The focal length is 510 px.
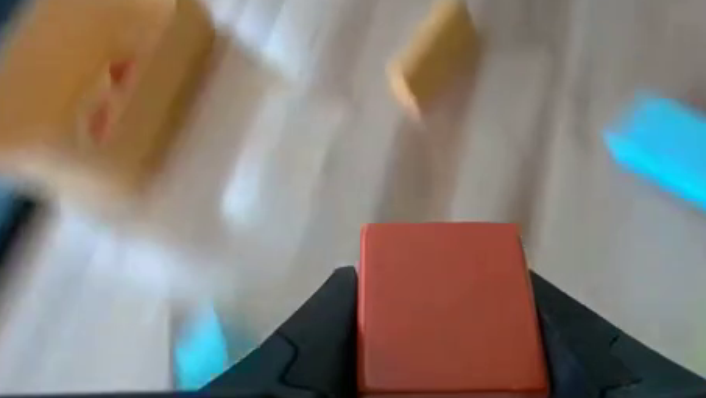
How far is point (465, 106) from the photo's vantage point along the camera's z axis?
277 mm

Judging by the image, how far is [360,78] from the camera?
326 mm

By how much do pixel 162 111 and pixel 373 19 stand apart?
17.0cm

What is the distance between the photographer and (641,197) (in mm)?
210

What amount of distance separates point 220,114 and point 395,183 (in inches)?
6.53

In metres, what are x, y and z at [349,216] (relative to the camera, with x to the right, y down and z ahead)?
(-0.001, 0.010, 0.281)

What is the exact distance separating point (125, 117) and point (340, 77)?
0.492ft

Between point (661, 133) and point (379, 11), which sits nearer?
point (661, 133)

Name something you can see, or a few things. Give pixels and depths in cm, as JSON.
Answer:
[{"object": "red cube", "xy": [443, 320], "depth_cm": 8.4}]

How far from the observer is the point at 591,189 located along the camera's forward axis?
8.74 inches

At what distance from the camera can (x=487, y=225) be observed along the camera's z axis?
95mm

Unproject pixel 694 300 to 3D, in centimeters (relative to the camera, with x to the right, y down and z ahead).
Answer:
(13.1, 3.9, 18.4)

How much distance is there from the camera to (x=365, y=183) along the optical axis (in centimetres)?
28.6

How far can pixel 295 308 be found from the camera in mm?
271

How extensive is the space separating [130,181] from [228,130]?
0.260ft

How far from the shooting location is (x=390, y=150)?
0.943 feet

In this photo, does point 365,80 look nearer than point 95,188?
Yes

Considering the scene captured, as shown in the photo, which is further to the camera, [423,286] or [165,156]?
[165,156]
